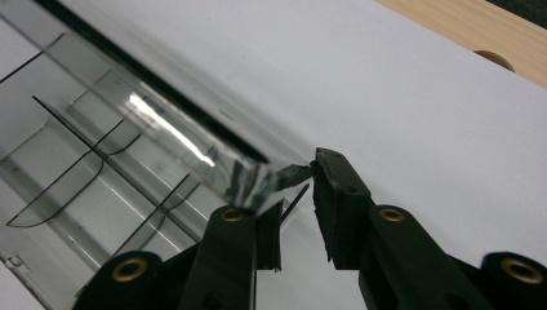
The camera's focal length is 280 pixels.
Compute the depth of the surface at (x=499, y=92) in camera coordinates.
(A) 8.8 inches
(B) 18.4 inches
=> (A)
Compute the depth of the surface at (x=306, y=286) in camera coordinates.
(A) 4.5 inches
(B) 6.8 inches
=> (B)
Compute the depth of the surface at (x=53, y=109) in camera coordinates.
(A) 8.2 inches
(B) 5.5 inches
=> (A)
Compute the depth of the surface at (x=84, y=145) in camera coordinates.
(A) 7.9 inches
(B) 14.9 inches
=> (A)
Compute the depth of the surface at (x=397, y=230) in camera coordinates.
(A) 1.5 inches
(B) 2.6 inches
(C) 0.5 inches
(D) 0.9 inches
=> (B)
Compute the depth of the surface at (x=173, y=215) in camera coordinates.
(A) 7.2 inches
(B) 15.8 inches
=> (A)
